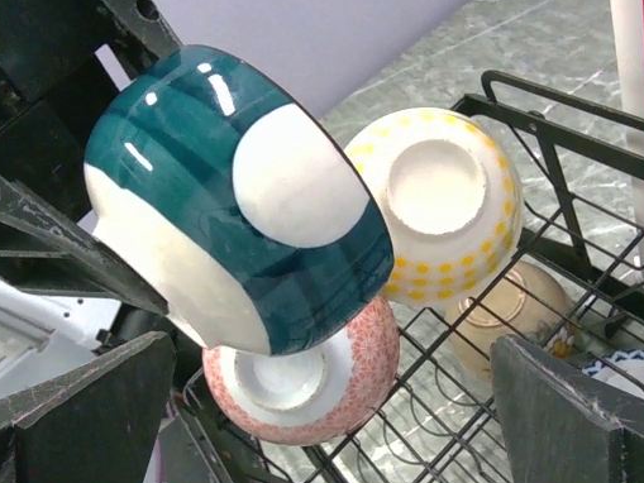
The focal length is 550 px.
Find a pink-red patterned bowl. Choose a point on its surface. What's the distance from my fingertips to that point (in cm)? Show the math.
Where the fingertips would meet: pixel (331, 344), depth ≈ 14.9 cm
Pink-red patterned bowl: pixel (300, 397), depth ≈ 27.3 cm
Ahead = object depth - fingertip depth = 27.3 - 14.9 = 12.4 cm
Right of the fingertips ≈ -2.0 cm
Down from the fingertips ≈ 4.2 cm
Distance = √(ahead² + right² + down²) = √(12.4² + (-2.0)² + 4.2²) = 13.2 cm
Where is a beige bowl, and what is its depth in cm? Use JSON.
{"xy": [530, 316], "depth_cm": 44.0}
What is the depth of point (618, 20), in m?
0.249
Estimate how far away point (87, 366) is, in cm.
11.4
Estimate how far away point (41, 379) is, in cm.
83.5
